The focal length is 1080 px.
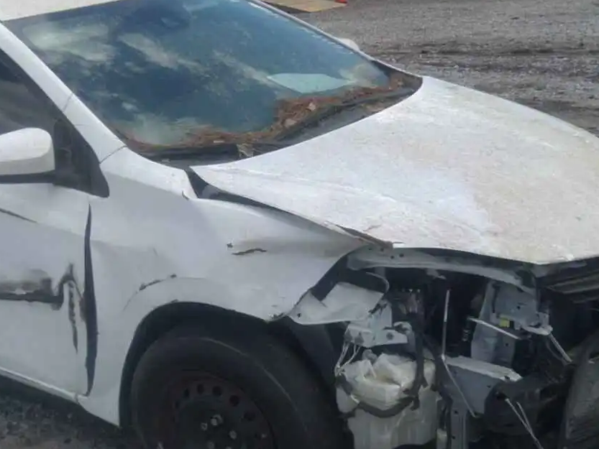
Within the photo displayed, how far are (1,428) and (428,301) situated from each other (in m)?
1.89

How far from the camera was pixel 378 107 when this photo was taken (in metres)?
4.01

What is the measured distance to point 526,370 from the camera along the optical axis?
10.1ft

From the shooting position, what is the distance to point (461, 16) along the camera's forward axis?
19087mm

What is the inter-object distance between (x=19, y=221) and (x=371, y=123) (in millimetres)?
1250

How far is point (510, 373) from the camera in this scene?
302 cm

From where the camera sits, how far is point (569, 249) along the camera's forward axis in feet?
9.96

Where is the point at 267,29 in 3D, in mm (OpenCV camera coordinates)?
(-132, -801, 4443)

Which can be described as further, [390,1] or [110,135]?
[390,1]

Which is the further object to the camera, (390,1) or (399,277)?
(390,1)

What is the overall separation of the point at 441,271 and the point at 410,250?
0.54 ft

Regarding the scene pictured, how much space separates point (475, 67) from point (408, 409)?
9.95 metres

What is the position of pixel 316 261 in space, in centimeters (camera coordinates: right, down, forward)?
(4, 10, 304)

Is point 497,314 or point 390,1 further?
point 390,1

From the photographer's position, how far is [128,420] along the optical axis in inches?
139

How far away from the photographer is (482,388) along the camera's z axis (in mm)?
3049

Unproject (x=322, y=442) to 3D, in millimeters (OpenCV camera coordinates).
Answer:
(64, 630, 3140)

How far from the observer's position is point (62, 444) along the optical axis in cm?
398

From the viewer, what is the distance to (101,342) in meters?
3.47

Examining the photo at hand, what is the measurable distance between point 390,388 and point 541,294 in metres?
0.49

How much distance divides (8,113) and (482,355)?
178 centimetres
